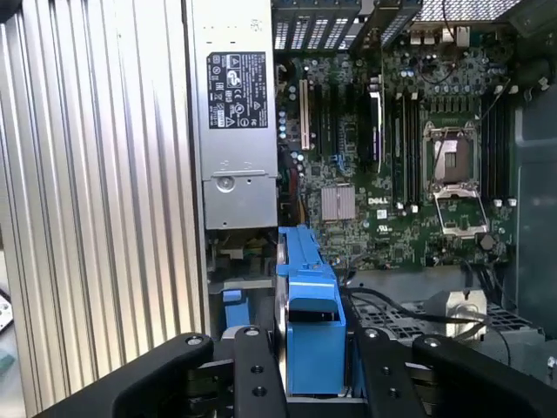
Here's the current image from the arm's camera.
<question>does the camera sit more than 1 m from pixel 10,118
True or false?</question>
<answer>False</answer>
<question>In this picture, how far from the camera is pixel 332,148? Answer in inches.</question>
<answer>That's 17.4 in.</answer>
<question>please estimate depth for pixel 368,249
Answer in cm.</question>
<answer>Close to 46.3 cm.</answer>
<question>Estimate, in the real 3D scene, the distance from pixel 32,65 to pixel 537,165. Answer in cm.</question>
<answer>About 65.9 cm, straight-line.</answer>
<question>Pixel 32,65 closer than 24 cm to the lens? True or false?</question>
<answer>False</answer>
